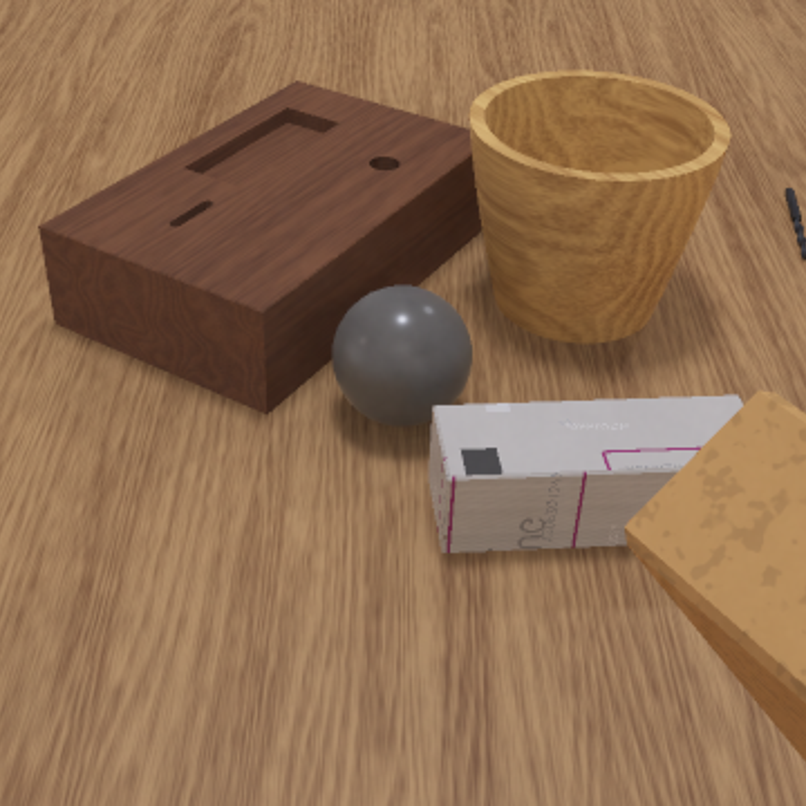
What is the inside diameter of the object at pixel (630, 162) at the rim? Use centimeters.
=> 7.4 cm
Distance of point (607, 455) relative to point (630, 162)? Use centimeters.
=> 15.1 cm
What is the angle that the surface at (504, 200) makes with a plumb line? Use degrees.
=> 10°
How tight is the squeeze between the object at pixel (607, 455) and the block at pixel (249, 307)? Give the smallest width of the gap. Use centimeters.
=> 5.7 cm
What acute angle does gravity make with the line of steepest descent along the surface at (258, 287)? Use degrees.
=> 90°
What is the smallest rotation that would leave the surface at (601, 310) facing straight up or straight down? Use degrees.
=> 77°
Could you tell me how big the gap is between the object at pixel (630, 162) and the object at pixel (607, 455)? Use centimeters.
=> 5.9 cm
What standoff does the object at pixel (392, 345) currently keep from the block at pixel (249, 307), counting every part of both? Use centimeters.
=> 1.2 cm
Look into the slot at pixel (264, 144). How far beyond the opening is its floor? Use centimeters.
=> 0.6 cm
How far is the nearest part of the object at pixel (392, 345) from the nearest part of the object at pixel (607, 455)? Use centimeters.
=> 1.2 cm
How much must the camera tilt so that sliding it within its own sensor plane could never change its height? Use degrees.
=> 52°
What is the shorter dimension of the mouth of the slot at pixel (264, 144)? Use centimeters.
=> 2.5 cm
